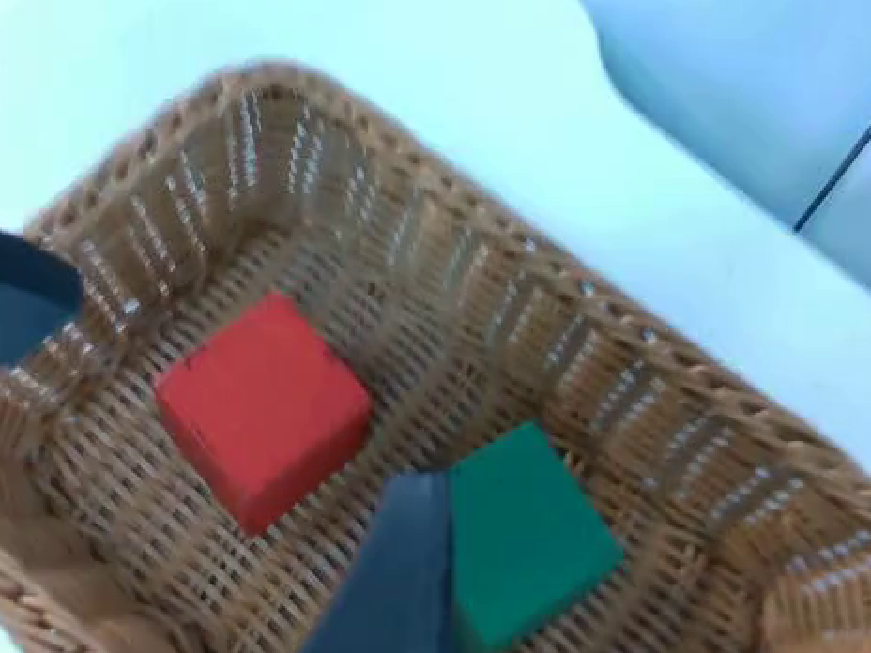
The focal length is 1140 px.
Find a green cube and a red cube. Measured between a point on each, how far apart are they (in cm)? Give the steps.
Green cube: at (535, 546), depth ≈ 33.5 cm
Red cube: at (265, 410), depth ≈ 34.7 cm
Gap in the image plane ≈ 8.9 cm
Depth gap = 34.7 - 33.5 = 1.2 cm
Total distance = sqrt(gap in the image plane^2 + depth gap^2) = sqrt(8.9^2 + 1.2^2) = 9.0 cm
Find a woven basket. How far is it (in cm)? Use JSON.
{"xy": [40, 475], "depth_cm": 38.3}
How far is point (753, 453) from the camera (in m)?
0.36
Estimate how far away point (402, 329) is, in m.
0.42
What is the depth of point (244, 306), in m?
0.42
